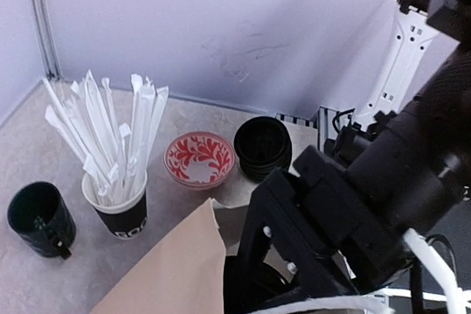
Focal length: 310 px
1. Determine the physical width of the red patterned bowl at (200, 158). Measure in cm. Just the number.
11.4
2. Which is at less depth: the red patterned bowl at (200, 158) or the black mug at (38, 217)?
black mug
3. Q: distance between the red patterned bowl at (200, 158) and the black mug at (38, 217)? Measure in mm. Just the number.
294
